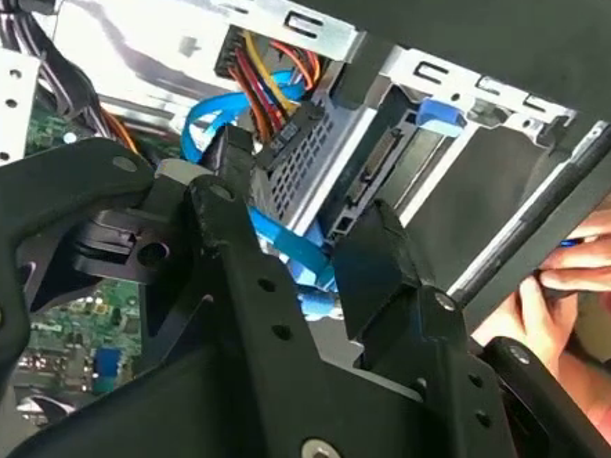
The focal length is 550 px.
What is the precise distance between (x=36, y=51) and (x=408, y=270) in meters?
0.14

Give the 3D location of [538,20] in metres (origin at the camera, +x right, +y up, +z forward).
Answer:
(0.070, 0.063, 0.170)

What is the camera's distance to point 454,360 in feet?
0.32

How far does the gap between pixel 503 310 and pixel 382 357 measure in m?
0.44

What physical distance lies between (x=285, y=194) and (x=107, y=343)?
0.28m

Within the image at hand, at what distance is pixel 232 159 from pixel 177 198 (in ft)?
0.09

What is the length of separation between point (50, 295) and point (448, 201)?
0.25 metres

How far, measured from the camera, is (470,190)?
28.8 centimetres

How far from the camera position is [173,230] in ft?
0.34

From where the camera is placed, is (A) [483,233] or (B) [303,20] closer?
(B) [303,20]

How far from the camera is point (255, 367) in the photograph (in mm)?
71

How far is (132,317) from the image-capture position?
1.485ft

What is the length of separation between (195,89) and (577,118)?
0.735 ft

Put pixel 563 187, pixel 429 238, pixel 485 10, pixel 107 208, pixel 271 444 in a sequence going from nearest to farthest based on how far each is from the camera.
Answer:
pixel 271 444 → pixel 107 208 → pixel 485 10 → pixel 563 187 → pixel 429 238

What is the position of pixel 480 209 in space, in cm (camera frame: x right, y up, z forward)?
(8.4, 0.9, 27.2)

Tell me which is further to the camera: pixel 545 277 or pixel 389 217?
pixel 545 277

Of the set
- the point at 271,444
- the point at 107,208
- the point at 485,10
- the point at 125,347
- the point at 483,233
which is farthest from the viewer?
the point at 125,347

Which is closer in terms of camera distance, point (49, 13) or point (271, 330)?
point (271, 330)

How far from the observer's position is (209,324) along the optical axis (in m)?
0.09

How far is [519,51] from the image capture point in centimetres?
17.6

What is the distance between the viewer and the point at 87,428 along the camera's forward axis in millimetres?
60

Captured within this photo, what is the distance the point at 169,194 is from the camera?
10.8 cm

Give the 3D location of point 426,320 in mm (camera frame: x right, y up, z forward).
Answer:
(24, -18, 113)
